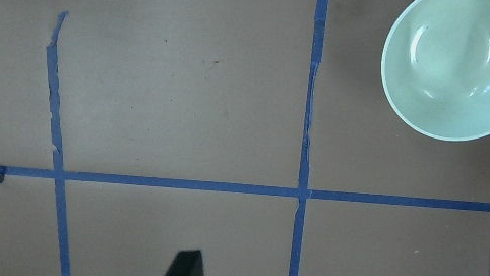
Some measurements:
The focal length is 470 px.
The side of the gripper that the green bowl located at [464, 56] is on is the right.
The z-distance from the camera to the green bowl is 44.0 centimeters.
